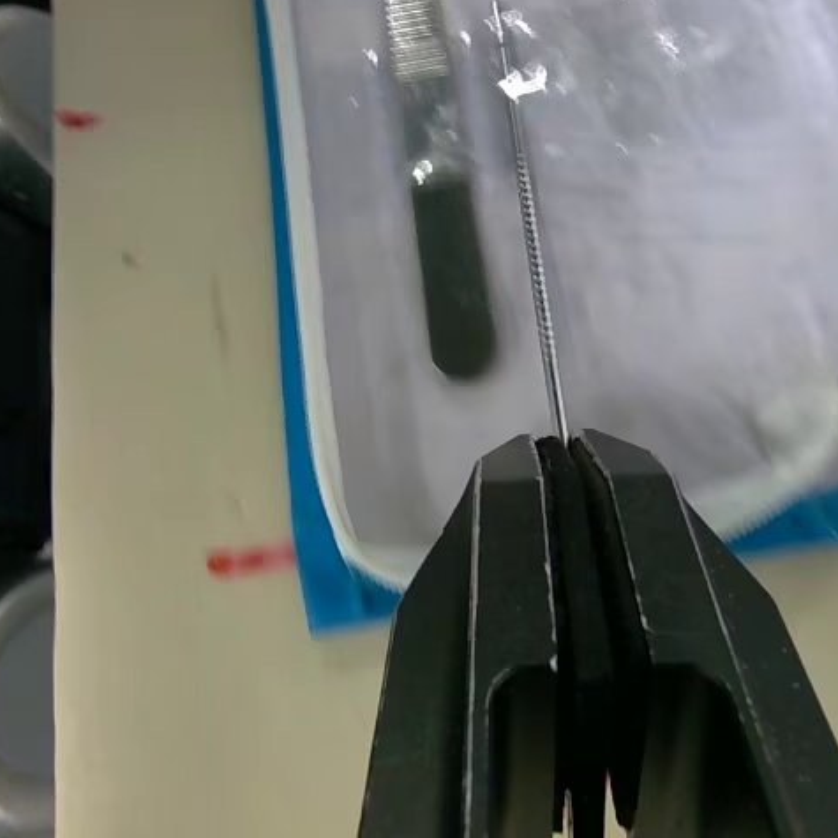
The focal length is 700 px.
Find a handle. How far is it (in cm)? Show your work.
Pixel: (456, 286)
Endpoints: (424, 283), (484, 275)
Size in pixels = sqrt((484 - 424)^2 + (283 - 275)^2) = 61 px
True size: about 1.1 cm
Depth = focal length * true size / size in pixels = 700 * 1.1 / 61 = 12.6 cm
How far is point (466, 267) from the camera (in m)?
0.126
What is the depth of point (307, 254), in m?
0.130
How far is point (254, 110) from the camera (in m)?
0.142
